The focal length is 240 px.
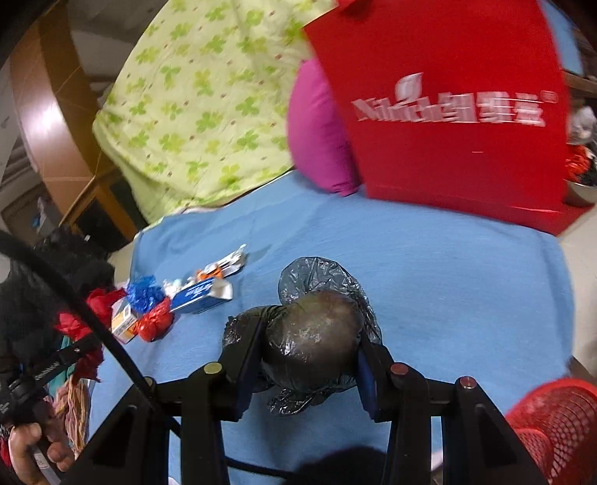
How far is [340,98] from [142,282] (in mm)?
512

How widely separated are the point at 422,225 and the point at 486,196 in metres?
0.109

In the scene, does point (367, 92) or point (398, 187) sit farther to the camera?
point (398, 187)

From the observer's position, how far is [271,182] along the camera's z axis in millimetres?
799

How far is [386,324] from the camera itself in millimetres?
230

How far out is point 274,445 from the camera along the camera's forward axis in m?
0.168

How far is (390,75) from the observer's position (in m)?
0.215

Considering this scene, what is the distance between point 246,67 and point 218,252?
843 millimetres

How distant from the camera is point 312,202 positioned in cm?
51.1

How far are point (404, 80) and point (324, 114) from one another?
23.9 centimetres

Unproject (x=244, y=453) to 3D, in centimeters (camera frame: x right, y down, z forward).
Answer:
(-5.7, 21.0, 16.6)

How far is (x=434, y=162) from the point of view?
0.889ft

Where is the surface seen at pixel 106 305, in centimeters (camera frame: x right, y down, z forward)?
(-20.9, 6.3, 19.2)

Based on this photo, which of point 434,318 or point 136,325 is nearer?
point 434,318

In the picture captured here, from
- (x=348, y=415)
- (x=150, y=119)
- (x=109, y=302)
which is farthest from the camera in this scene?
(x=150, y=119)

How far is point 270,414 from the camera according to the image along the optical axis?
19.6 centimetres

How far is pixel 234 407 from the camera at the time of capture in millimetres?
59

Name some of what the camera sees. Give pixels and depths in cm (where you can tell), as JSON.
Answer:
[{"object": "red basket", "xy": [563, 425]}, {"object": "black bag ball", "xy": [312, 335]}, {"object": "blue blanket", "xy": [434, 266], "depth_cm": 25.8}]
